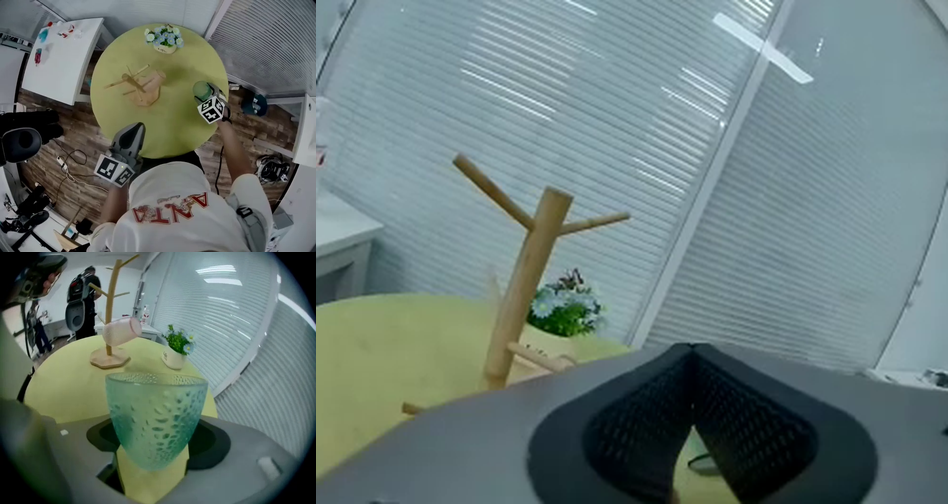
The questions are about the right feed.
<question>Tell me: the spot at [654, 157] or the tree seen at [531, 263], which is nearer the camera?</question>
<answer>the tree seen at [531, 263]</answer>
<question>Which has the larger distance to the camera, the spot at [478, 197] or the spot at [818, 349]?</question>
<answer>the spot at [818, 349]</answer>
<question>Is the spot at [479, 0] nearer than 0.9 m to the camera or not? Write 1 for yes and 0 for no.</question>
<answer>1</answer>
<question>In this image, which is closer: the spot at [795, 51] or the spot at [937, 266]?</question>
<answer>the spot at [795, 51]</answer>
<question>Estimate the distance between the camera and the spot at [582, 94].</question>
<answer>0.609 m</answer>
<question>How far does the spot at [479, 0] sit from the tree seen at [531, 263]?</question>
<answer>0.740 m</answer>
